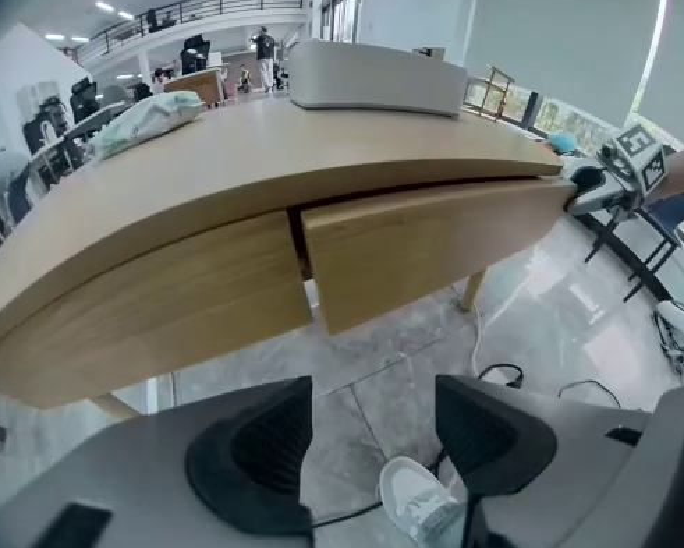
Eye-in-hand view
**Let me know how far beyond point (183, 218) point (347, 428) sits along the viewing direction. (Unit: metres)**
0.298

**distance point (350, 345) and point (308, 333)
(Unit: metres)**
0.112

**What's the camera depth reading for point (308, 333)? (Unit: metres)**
0.534

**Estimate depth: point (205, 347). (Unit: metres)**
0.157

